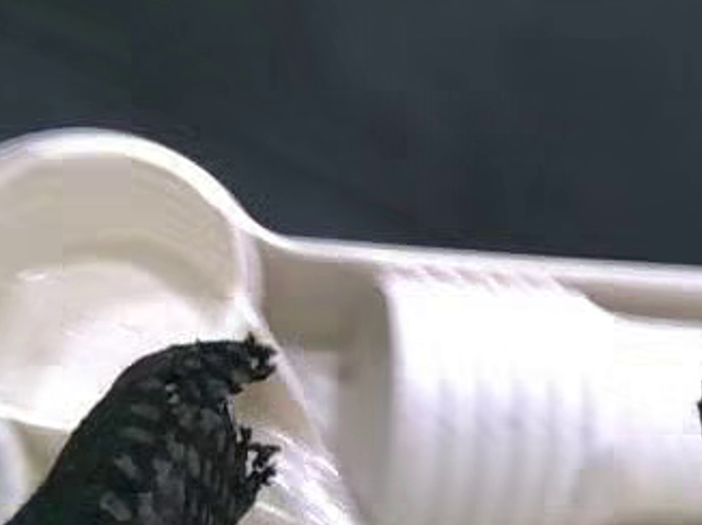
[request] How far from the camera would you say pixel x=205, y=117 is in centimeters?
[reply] Somewhere near 21.9cm.
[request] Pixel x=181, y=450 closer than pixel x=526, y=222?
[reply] yes
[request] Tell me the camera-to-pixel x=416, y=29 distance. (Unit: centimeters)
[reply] Maybe 24.7cm.
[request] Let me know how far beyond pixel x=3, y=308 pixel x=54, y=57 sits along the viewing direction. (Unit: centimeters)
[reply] Around 4.7cm deeper.
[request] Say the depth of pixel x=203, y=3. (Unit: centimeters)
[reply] About 24.1cm from the camera.
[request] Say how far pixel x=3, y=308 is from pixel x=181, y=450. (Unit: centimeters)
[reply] It's about 11.1cm.
